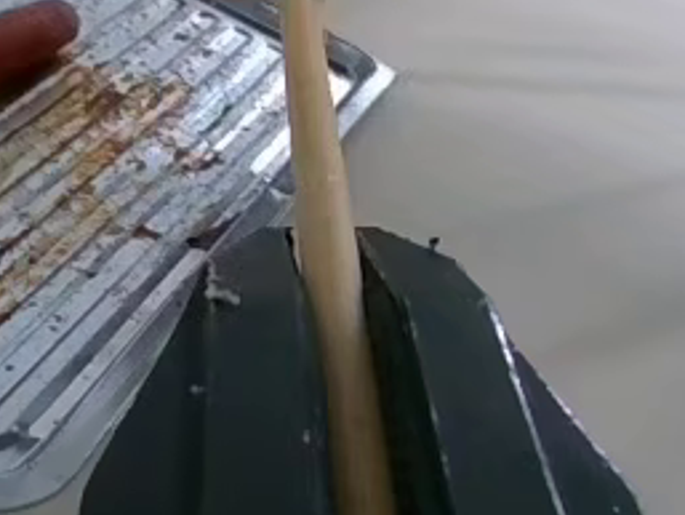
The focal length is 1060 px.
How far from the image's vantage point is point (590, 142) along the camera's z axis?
1.199 ft

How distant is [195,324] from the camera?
0.08 metres

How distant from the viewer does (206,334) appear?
0.07 metres

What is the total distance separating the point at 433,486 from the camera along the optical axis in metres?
0.07

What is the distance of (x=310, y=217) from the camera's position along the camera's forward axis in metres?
0.10

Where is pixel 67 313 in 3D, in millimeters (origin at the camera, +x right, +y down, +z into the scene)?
(-59, 12, 222)

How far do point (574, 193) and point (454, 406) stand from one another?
275 mm

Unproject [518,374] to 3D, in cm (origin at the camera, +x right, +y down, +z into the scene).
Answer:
(1.2, 0.8, 7.4)

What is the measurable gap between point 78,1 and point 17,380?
0.16 metres

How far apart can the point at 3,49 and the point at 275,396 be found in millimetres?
224

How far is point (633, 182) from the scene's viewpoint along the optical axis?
35.3 cm

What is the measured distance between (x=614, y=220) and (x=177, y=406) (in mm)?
277

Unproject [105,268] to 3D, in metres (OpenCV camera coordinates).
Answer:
(-0.054, 0.002, 0.237)

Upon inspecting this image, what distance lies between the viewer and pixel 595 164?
0.35 metres

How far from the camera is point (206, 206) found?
0.27 m

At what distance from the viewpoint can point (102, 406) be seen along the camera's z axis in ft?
0.66
